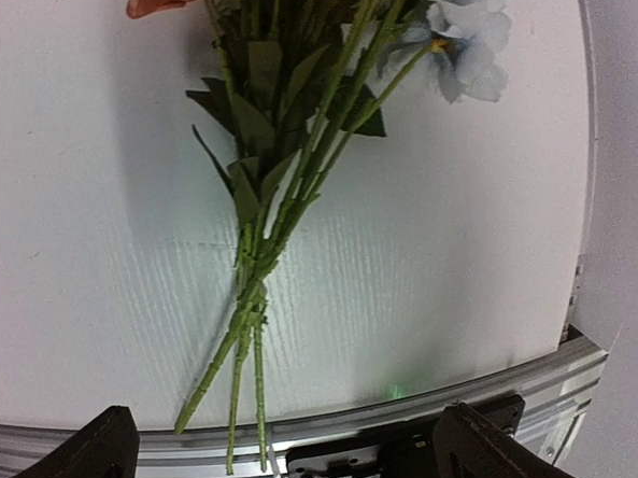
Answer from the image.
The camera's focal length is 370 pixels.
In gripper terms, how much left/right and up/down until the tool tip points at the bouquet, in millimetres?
right: 8 millimetres, up: 94 millimetres

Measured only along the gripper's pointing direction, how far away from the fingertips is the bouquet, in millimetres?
83 millimetres

